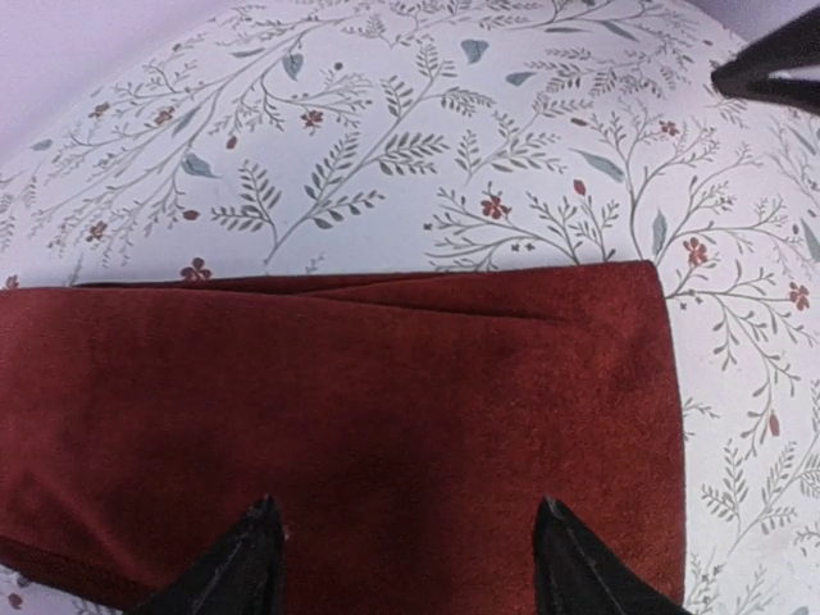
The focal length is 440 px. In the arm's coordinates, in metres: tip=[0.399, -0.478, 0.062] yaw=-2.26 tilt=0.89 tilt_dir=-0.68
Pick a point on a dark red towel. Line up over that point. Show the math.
Dark red towel: pixel (408, 410)
Going straight down, the gripper lands at: (410, 514)
Gap right in the image ≈ 0.001 m
Gap up in the image ≈ 0.035 m
Image right, in the arm's axes = (cos(yaw), sin(yaw)) = (cos(-2.26), sin(-2.26)) = (-0.636, -0.772)
Image up, in the arm's axes = (-sin(yaw), cos(yaw)) = (0.772, -0.636)
Move = gap right * image right + gap up * image up = 0.001 * (-0.636, -0.772) + 0.035 * (0.772, -0.636) = (0.026, -0.023) m
Goal = tip + move = (0.399, -0.478) + (0.026, -0.023) = (0.425, -0.501) m
Length of the move = sqrt(0.026^2 + (-0.023)^2) = 0.035 m
Already lined up (within 0.02 m)? 0.035 >= 0.02, so no
